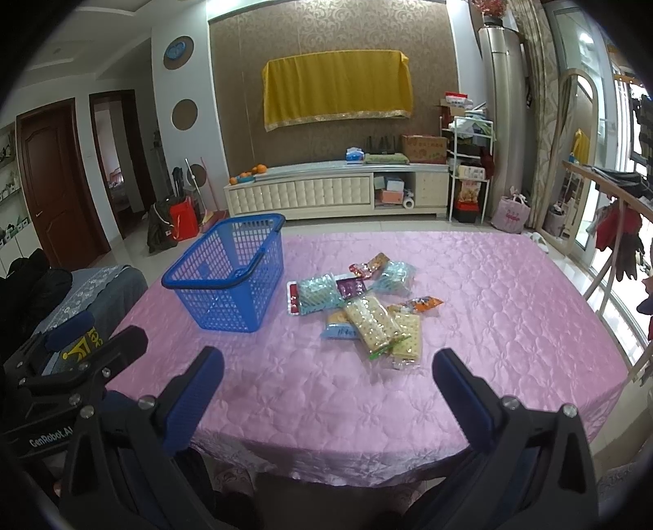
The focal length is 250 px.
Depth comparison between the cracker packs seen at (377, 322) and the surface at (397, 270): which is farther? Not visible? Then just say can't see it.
the surface at (397, 270)
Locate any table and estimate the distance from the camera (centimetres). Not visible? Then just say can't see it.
(510, 294), 41.2 cm
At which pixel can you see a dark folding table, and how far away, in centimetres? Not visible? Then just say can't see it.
can't see it
